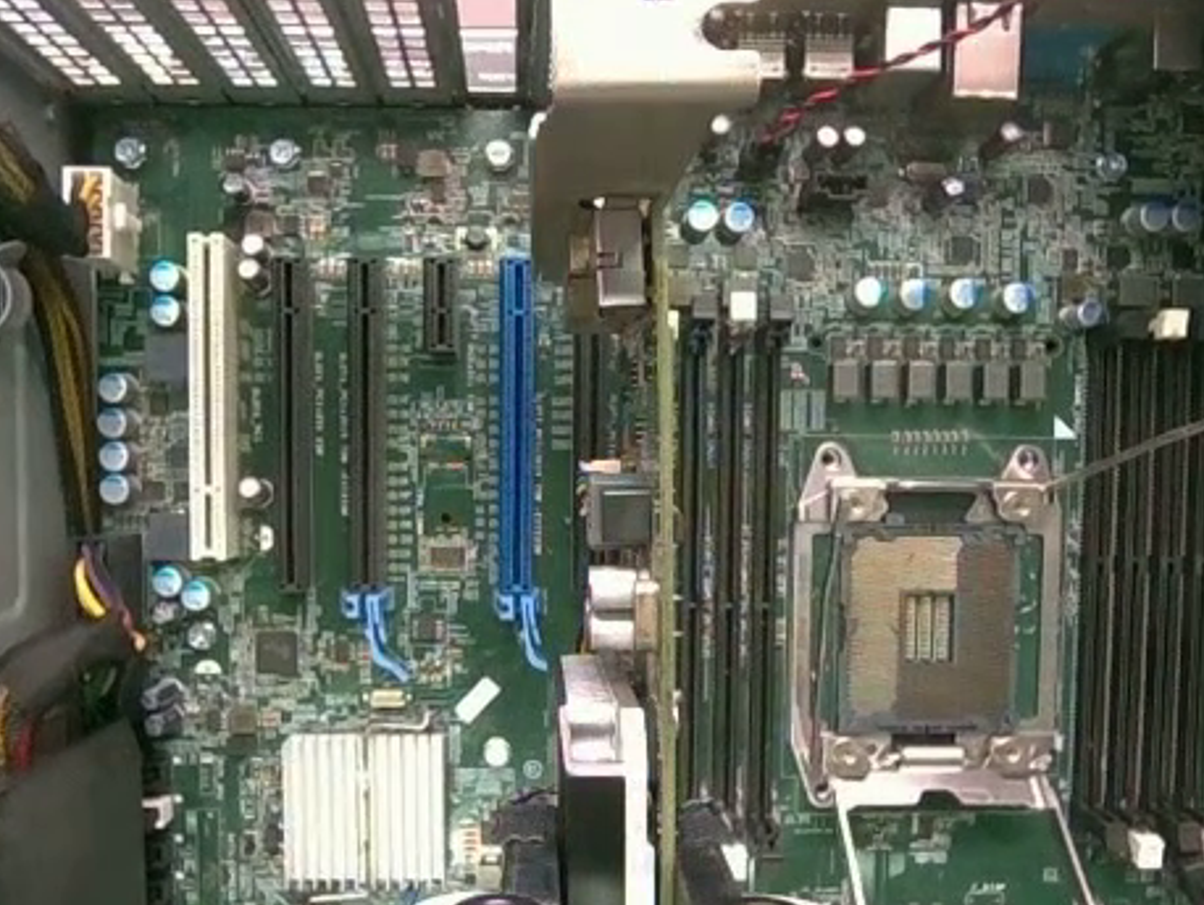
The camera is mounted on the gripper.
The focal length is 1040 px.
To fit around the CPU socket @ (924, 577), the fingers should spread 8 cm.
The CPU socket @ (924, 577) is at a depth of 29 cm.
